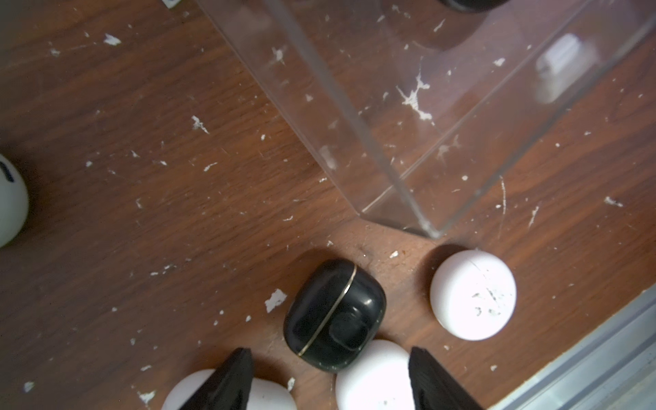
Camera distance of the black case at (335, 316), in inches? Roughly 4.5 inches.
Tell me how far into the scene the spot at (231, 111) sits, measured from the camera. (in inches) Roughly 4.7 inches.
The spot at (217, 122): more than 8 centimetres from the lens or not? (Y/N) Y.
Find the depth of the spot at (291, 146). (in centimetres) Roughly 12.5 centimetres.
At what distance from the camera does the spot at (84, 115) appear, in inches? Roughly 4.3 inches.
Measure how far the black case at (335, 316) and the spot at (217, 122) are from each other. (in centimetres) Roughly 11.1 centimetres.
